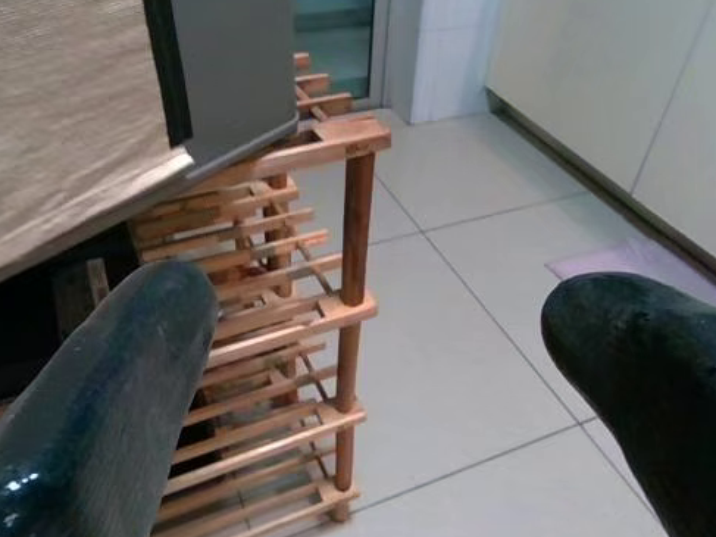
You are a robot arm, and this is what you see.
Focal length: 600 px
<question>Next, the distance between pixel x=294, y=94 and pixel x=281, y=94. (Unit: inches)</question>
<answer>0.5</answer>
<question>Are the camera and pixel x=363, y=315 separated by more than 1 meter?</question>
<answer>no</answer>
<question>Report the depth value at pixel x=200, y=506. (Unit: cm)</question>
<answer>81.1</answer>
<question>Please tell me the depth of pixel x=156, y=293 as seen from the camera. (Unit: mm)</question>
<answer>86</answer>
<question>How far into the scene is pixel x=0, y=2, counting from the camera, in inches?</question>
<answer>11.3</answer>
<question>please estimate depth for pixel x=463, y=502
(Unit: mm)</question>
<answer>855</answer>
